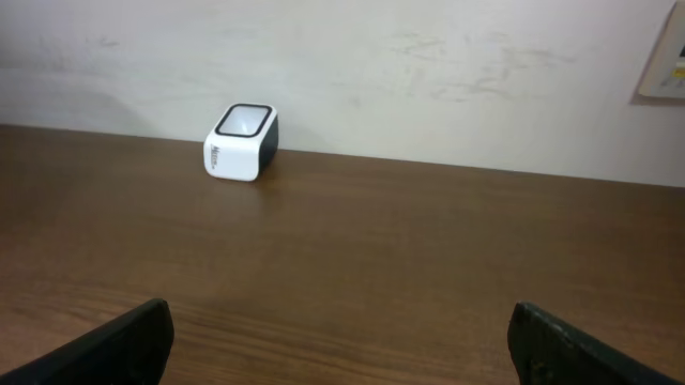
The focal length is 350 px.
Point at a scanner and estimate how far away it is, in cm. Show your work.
Pixel: (241, 141)
Opposite edges: (203, 142), (278, 142)
Size in pixels = 278 - 203 = 75 px
Physical size ≈ 12.3 cm
Distance = focal length · physical size / size in pixels = 350 · 12.3 / 75 = 57.4 cm
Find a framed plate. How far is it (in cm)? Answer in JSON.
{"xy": [667, 54], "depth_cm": 47.1}
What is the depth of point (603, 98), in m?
0.527
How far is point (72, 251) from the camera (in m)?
0.384
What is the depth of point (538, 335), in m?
0.082
